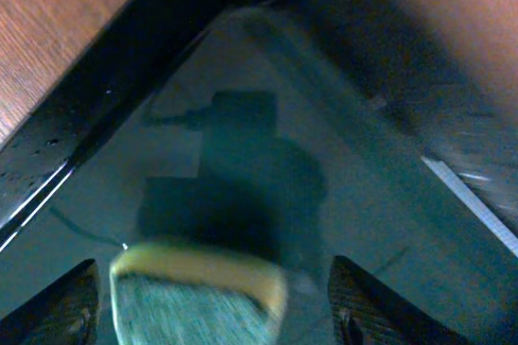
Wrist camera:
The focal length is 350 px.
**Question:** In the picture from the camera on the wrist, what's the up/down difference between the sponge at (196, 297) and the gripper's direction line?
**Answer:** Down by 0.021 m

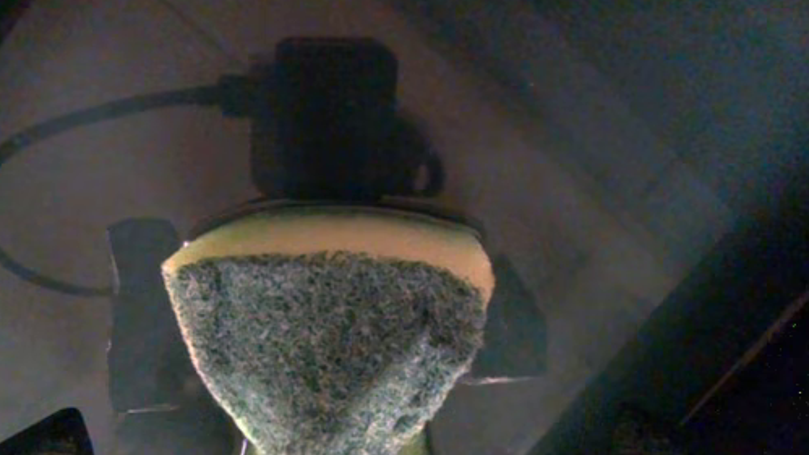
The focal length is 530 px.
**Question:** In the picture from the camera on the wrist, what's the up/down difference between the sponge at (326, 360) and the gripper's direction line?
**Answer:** Up by 0.023 m

